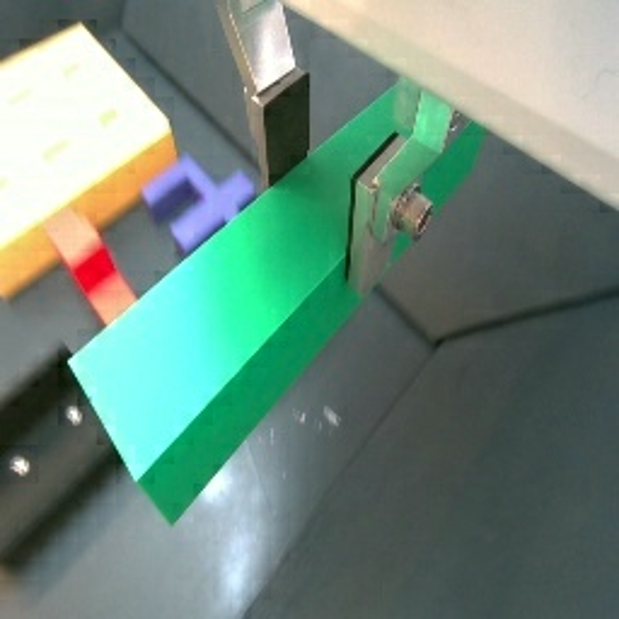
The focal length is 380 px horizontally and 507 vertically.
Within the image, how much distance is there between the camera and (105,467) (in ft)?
1.123

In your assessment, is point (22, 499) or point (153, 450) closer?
point (153, 450)

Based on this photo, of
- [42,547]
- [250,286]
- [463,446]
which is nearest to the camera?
[250,286]

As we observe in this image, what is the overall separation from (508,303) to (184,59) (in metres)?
0.506

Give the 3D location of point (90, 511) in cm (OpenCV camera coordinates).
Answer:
(-18.5, 13.3, 32.7)

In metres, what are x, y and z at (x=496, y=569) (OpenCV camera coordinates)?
(0.111, 0.112, 0.214)

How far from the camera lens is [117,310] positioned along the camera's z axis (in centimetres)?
33.3

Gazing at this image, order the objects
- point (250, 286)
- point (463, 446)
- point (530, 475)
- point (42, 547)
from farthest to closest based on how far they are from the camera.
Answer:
point (42, 547)
point (463, 446)
point (530, 475)
point (250, 286)

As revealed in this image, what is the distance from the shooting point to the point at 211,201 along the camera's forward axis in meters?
0.439

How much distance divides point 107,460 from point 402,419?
273 millimetres

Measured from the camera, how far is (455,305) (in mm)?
383

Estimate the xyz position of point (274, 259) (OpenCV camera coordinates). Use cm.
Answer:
(-1.0, -1.3, 13.8)

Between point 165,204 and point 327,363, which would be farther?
point 165,204

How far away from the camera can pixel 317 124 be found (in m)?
0.448

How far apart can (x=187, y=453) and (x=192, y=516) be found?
248 mm

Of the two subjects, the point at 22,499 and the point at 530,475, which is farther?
the point at 22,499

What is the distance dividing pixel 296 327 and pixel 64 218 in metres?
0.296

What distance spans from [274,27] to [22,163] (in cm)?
42.4

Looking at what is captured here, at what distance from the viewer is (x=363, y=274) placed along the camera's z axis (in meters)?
0.138

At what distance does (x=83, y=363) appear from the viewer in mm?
114

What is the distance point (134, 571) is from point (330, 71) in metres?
0.423

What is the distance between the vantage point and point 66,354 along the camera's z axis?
1.123 feet

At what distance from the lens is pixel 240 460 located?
34.9cm
